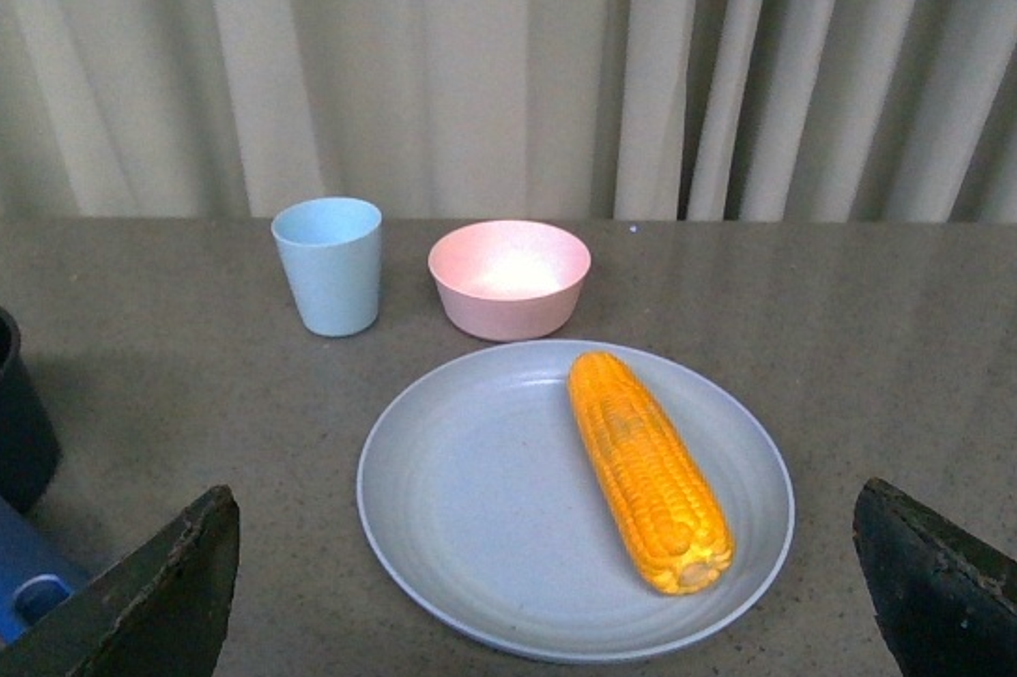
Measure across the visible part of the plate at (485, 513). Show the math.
Real size ≈ 22.1 cm
Opposite edges: (358, 502), (793, 502)
Apparent size = 793 - 358 = 435 px
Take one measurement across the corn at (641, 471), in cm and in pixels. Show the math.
Real size ≈ 4.6 cm
Opposite edges: (604, 490), (686, 449)
Apparent size = √((686 - 604)² + (490 - 449)²) = 92 px
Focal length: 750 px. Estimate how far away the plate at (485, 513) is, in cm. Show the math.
Depth = focal length · real size / apparent size = 750 · 22.1 / 435 = 38.1 cm
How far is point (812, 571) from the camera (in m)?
0.371
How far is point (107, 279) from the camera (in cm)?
62.9
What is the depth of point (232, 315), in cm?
57.9
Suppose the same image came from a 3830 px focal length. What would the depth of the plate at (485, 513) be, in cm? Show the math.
Depth = focal length · real size / apparent size = 3830 · 22.1 / 435 = 194.6 cm
